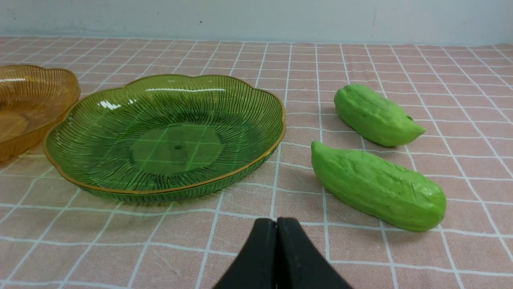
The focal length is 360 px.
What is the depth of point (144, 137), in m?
0.441
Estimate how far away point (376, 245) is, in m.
0.303
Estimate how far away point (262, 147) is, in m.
0.393
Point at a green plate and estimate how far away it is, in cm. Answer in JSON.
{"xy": [100, 190], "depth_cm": 31.0}
